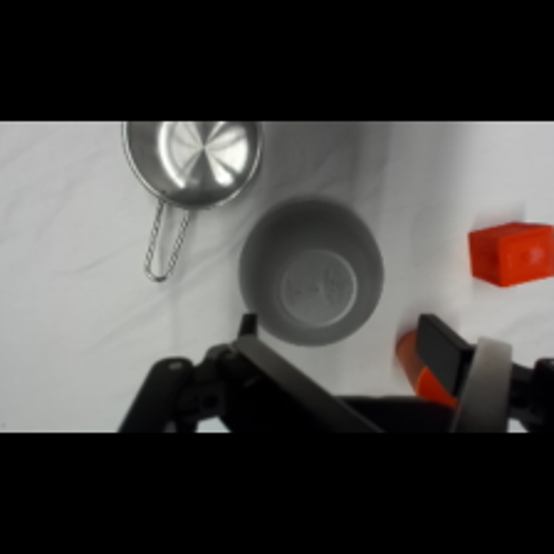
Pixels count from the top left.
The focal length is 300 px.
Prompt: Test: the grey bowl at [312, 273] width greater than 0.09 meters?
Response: yes

